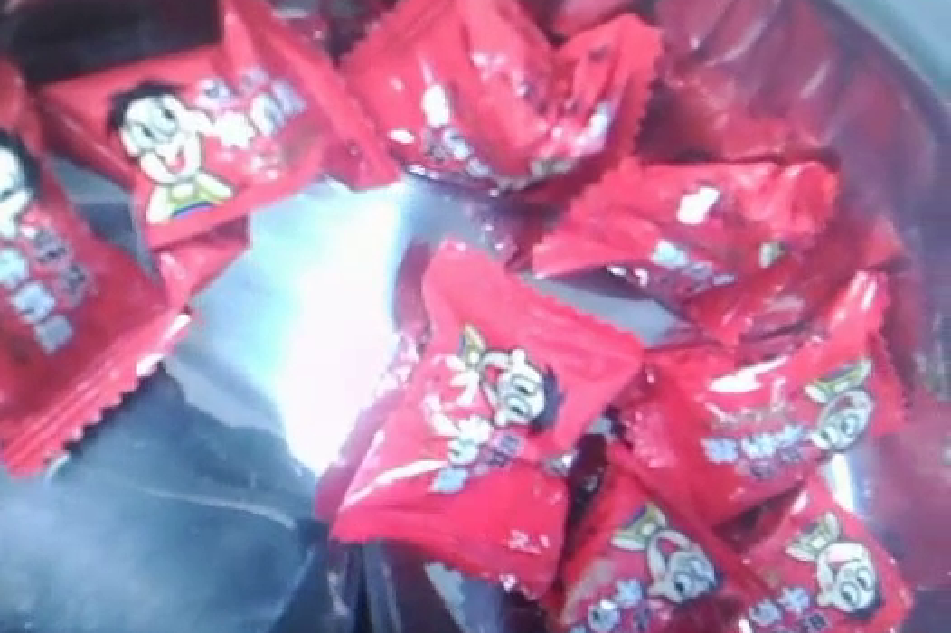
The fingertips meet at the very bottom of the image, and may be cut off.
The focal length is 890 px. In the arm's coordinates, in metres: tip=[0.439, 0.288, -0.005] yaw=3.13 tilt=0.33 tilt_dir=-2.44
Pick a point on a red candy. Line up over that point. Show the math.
Red candy: pixel (60, 324)
Going straight down, the gripper lands at: (364, 609)
Error right in the picture ≈ -0.037 m
Error up in the picture ≈ 0.039 m
Picture right, in the arm's axes = (cos(yaw), sin(yaw)) = (cos(3.13), sin(3.13)) = (-1.000, 0.012)
Picture up, in the arm's axes = (-sin(yaw), cos(yaw)) = (-0.012, -1.000)
Move = error right · picture right + error up · picture up = -0.037 · (-1.000, 0.012) + 0.039 · (-0.012, -1.000) = (0.037, -0.039) m
Goal = tip + move = (0.439, 0.288) + (0.037, -0.039) = (0.476, 0.249) m
Length of the move = √(0.037² + (-0.039)²) = 0.054 m
Lined up to begin with (within 0.02 m)? 0.054 ≥ 0.02, so no
